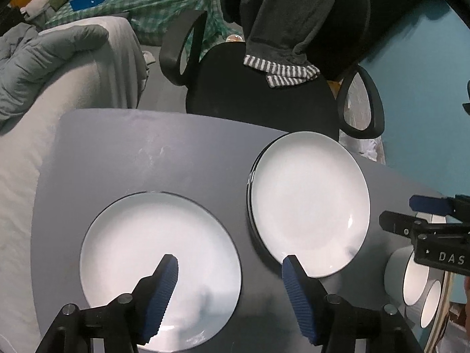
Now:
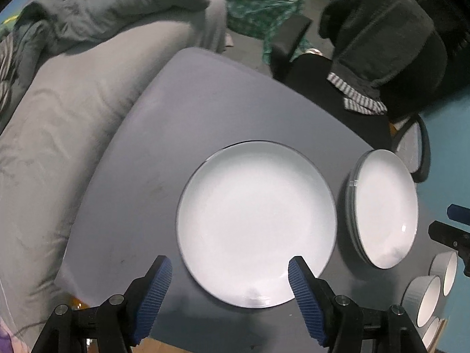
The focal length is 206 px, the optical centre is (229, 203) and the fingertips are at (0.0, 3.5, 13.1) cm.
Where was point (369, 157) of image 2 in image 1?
[274, 148]
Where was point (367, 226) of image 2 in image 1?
[296, 234]
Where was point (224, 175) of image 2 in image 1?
[118, 231]
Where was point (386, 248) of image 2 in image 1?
[331, 250]
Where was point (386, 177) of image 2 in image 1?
[313, 162]
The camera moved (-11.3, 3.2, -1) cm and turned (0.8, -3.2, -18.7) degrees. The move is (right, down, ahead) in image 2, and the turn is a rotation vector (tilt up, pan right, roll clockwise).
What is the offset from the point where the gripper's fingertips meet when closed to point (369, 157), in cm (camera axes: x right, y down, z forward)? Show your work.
In image 1: (274, 148)
Lens distortion: too large to triangulate
Depth by eye ≈ 20.8 cm
Right of the camera ≈ 17.5 cm
Down from the camera ≈ -5.8 cm
From the fingertips = (right, down, depth) - fingertips = (17.5, -5.8, 20.8) - (0.0, 3.5, 13.1) = (17.5, -9.3, 7.7) cm
Between the fingers? no
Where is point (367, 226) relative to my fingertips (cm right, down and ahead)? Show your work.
In image 1: (296, 234)
Lens distortion: too large to triangulate
Depth by eye ≈ 23.4 cm
Right of the camera ≈ 18.8 cm
Down from the camera ≈ 3.1 cm
From the fingertips = (right, down, depth) - fingertips = (18.8, 3.1, 23.4) - (0.0, 3.5, 13.1) = (18.8, -0.4, 10.3) cm
Between the fingers? no
